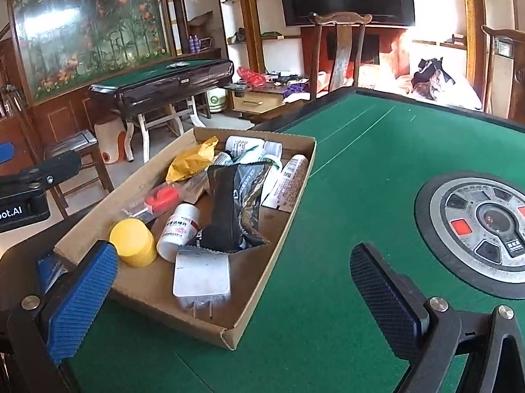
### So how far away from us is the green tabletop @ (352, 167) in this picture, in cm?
35.7

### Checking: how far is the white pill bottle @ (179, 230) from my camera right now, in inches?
9.1

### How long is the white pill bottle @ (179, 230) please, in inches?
2.2

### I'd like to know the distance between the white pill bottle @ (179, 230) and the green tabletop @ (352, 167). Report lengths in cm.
24.9

